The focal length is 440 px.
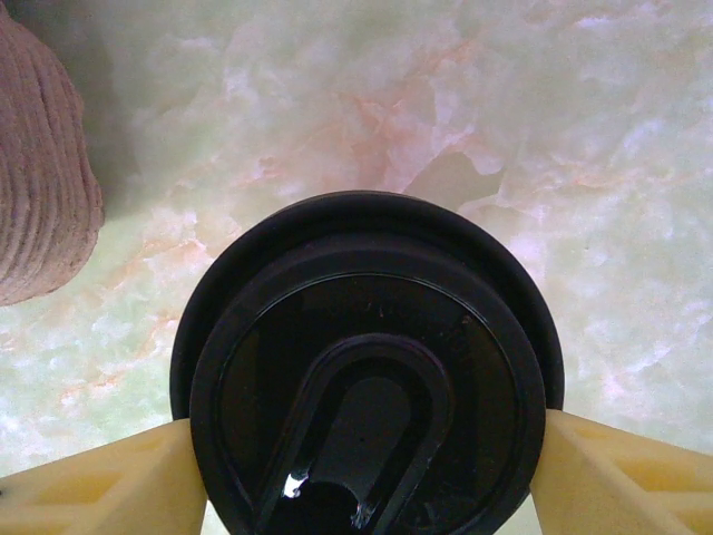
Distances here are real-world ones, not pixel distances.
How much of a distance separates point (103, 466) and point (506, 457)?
73mm

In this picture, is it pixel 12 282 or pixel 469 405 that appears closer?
pixel 469 405

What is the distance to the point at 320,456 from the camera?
0.082m

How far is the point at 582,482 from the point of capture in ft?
0.229

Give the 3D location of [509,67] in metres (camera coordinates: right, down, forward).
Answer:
(0.068, -0.090, 0.194)

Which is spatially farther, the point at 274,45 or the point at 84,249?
the point at 274,45

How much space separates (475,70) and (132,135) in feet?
0.522

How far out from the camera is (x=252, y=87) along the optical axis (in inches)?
7.68

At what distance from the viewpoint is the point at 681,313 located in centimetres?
20.7

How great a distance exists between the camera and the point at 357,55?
0.635 ft

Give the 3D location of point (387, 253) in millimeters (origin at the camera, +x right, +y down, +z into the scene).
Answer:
(5, -3, 79)

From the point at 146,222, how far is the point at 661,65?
24.6 centimetres

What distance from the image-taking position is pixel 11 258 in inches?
4.51

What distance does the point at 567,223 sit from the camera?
202 millimetres

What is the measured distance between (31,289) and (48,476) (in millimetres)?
93

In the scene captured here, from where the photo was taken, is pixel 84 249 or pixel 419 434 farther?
pixel 84 249

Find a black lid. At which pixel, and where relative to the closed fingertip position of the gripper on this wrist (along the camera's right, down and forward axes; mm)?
(368, 379), offset (0, -16, -12)

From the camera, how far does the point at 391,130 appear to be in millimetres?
197
